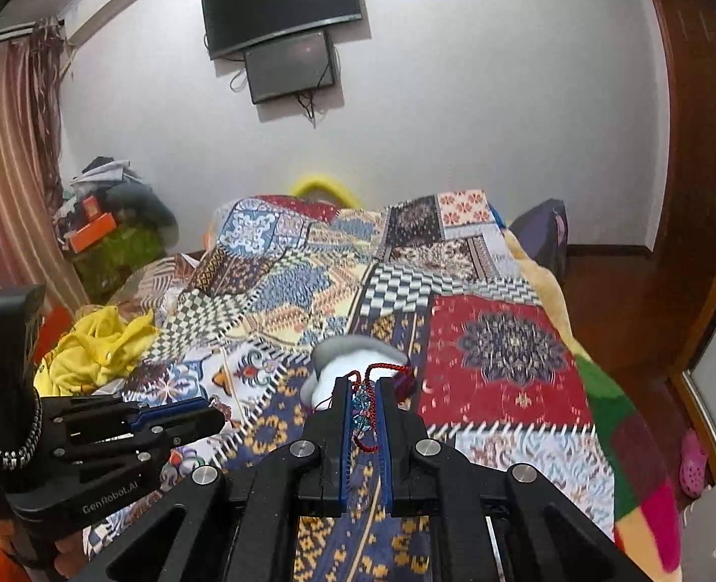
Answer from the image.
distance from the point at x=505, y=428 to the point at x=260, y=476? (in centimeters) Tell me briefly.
About 20.5 cm.
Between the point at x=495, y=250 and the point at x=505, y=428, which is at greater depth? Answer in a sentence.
I think the point at x=495, y=250.
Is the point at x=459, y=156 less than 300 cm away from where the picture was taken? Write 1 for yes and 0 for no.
1
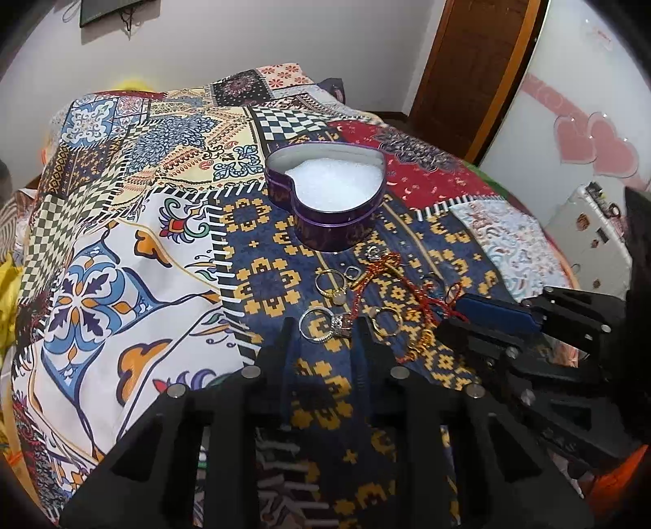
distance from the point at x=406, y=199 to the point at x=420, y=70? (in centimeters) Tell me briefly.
About 211.2 cm.
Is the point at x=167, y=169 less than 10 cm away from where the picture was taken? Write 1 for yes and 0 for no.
0
